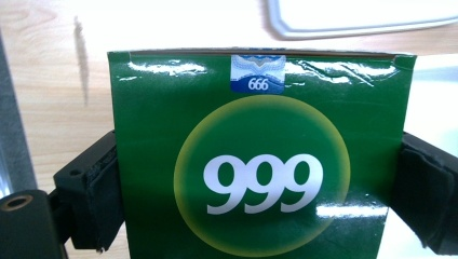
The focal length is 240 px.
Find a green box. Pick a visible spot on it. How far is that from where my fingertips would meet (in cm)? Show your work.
Where the fingertips would meet: at (249, 145), depth: about 11.4 cm
Green box: at (259, 131), depth: about 6.9 cm
Ahead = object depth - fingertip depth = 6.9 - 11.4 = -4.5 cm
Right of the fingertips: about -0.1 cm
Down from the fingertips: about -0.7 cm
Straight-line distance = sqrt(ahead^2 + right^2 + down^2) = sqrt((-4.5)^2 + (-0.1)^2 + (-0.7)^2) = 4.6 cm
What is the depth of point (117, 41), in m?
0.252
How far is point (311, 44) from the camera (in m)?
0.276
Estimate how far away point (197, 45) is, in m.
0.263
